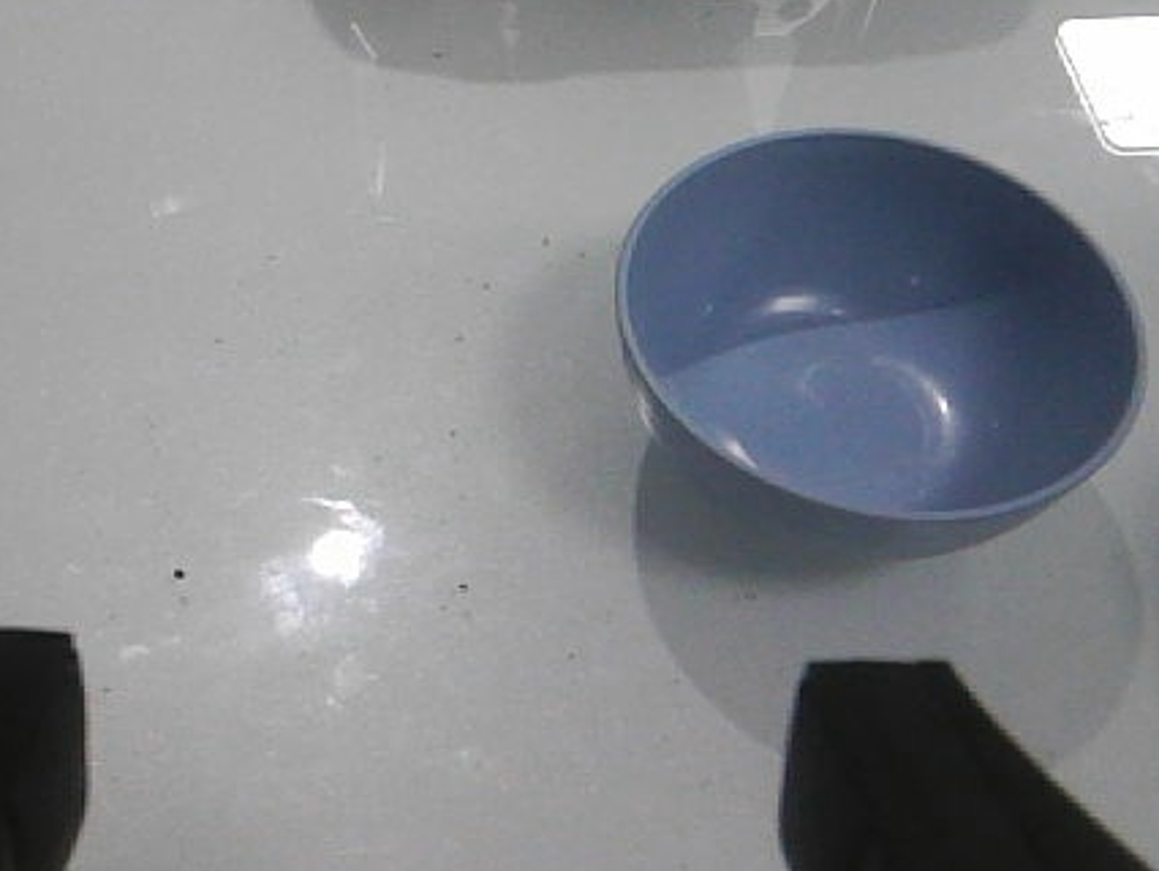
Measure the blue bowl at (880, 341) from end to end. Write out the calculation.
Physical size ≈ 13.1 cm
Opposite edges: (622, 271), (1134, 409)
Size in the image = √((1134 - 622)² + (409 - 271)²) = 530 px
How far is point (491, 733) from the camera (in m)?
0.334
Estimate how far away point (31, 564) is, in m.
0.363
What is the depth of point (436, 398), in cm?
39.7
